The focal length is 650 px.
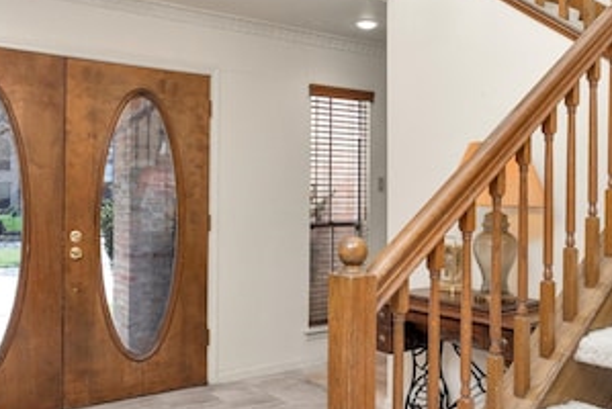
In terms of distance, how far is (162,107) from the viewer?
3.98 metres

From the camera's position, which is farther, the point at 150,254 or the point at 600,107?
the point at 150,254

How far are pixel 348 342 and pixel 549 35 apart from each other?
6.49 ft

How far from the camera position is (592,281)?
1.88 meters

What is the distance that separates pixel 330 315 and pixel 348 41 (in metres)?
3.63

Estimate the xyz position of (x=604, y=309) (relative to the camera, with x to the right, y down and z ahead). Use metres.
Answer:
(0.84, 0.30, 1.83)

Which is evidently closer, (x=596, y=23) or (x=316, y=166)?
(x=596, y=23)

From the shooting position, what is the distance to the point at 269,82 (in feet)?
14.5

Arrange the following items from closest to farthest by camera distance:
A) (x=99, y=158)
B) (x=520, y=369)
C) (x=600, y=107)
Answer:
(x=520, y=369), (x=600, y=107), (x=99, y=158)

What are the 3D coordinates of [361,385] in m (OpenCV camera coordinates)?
(0.12, 0.39, 1.41)

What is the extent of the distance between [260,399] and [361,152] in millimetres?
2026

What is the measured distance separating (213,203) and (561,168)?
85.6 inches

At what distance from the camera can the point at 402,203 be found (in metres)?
3.49

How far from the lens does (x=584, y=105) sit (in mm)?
2697

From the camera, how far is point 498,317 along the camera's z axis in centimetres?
161

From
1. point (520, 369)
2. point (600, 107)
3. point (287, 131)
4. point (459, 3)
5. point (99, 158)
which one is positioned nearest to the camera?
point (520, 369)

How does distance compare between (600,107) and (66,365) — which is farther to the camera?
(66,365)

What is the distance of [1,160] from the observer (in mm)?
3432

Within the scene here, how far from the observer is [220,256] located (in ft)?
13.8

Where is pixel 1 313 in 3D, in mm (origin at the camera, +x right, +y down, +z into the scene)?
(-1624, 584, 3443)

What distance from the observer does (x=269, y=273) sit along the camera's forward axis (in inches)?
175

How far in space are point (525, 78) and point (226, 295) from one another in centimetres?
232

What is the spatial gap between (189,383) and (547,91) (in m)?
3.09
